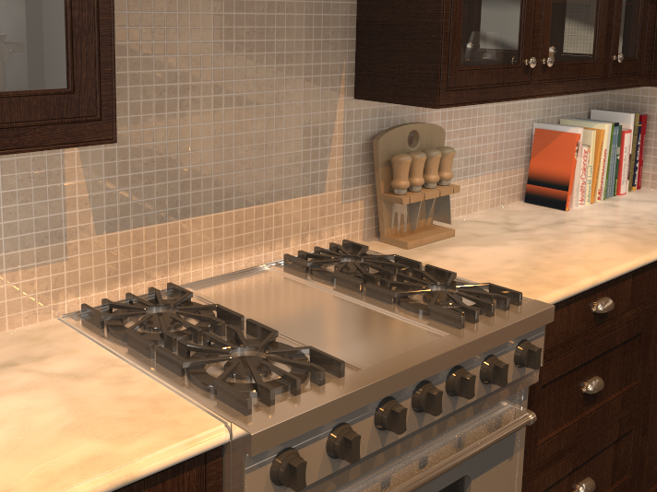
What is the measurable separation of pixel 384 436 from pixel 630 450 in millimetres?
1319

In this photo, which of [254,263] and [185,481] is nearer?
[185,481]

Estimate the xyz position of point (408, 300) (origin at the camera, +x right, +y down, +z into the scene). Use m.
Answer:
(0.18, 0.12, 1.93)

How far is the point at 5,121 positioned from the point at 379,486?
3.31 ft

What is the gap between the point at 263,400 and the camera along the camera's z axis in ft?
4.75

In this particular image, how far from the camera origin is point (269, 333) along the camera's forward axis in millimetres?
1664

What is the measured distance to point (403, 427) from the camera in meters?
1.58

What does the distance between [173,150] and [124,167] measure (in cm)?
13

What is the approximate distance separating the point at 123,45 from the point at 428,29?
2.59 feet

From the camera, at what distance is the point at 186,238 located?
1.99 meters

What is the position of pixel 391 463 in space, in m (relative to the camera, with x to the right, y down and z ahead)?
(0.13, 0.43, 1.71)

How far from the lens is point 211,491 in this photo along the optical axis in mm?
1403

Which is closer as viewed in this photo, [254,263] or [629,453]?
[254,263]

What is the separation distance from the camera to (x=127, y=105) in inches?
70.6

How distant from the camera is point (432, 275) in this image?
213cm

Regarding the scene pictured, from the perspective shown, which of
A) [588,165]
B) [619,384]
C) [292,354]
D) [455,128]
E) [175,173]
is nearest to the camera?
[292,354]

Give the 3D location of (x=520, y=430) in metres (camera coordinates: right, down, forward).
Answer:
(0.46, 0.44, 2.06)

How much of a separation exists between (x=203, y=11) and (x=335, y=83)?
1.60 feet

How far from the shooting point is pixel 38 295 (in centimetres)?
175

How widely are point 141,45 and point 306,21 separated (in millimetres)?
510

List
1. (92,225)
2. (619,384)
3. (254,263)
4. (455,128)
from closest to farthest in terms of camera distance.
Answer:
1. (92,225)
2. (254,263)
3. (619,384)
4. (455,128)

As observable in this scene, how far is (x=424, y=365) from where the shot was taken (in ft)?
5.34

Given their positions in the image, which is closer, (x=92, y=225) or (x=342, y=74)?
(x=92, y=225)
